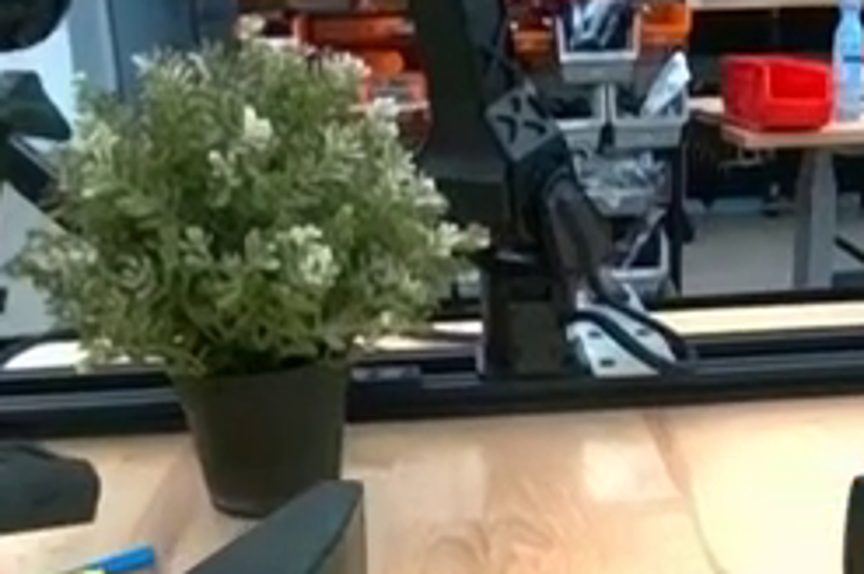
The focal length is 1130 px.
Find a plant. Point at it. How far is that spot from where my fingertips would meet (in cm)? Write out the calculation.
Where the fingertips would meet: pixel (605, 522), depth ≈ 10.9 cm
Plant: pixel (253, 250), depth ≈ 45.7 cm
Forward = object depth - fingertip depth = 45.7 - 10.9 = 34.8 cm
Right of the fingertips ≈ -10.9 cm
Down from the fingertips ≈ -5.1 cm
Total distance = √(forward² + right² + down²) = √(34.8² + (-10.9)² + (-5.1)²) = 36.8 cm
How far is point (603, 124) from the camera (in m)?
2.224
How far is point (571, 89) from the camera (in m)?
2.235
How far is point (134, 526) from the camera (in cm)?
53.3
